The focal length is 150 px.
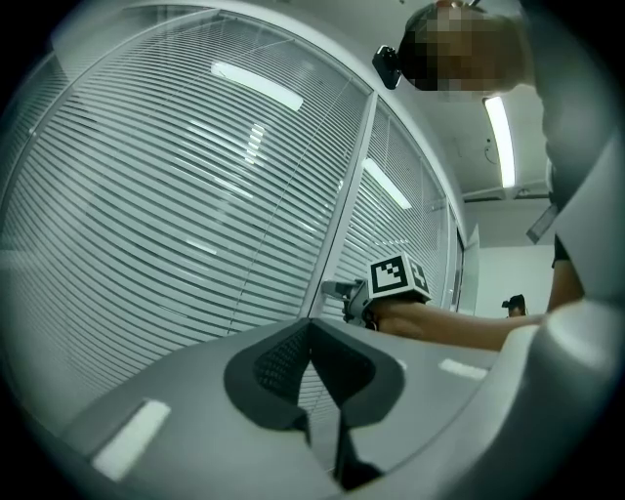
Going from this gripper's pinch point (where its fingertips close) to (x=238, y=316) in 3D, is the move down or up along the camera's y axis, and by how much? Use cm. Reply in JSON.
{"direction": "down", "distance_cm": 9.0}

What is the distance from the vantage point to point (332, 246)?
373mm

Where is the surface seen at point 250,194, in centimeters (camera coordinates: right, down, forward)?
(-13.8, -11.9, 30.0)

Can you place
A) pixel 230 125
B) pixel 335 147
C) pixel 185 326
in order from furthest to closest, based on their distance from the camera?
pixel 335 147 → pixel 230 125 → pixel 185 326

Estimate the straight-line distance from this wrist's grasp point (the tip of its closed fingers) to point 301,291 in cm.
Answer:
25.3

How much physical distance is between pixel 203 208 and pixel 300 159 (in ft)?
0.89

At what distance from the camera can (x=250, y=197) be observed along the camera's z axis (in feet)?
0.99

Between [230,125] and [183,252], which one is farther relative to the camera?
[230,125]

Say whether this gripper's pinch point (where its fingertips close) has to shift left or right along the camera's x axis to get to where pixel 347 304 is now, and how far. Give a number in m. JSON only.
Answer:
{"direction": "right", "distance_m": 0.055}

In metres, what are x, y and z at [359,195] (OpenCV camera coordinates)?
(0.157, -0.179, 0.468)

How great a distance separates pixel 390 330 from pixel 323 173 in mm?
410

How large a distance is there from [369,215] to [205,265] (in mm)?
493

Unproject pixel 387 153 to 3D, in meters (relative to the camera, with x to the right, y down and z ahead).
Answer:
(0.355, -0.457, 0.592)

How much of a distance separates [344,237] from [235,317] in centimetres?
32.5

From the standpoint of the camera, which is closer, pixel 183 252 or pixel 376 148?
pixel 183 252

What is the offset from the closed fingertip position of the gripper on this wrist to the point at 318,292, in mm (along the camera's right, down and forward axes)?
(6, 52, 237)

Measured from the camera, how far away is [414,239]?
2.160ft

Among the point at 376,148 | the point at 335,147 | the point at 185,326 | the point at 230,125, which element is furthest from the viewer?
the point at 376,148

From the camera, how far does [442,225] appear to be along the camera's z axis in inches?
37.83

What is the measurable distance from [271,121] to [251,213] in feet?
0.90

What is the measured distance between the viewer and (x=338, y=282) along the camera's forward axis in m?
0.28

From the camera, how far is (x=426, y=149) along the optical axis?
0.91 m

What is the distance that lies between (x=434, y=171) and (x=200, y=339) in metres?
1.61

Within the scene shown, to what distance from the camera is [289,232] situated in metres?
0.35

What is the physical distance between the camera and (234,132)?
0.28 meters

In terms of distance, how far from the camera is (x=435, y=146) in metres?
1.10

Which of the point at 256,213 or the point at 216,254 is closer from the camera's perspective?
the point at 216,254
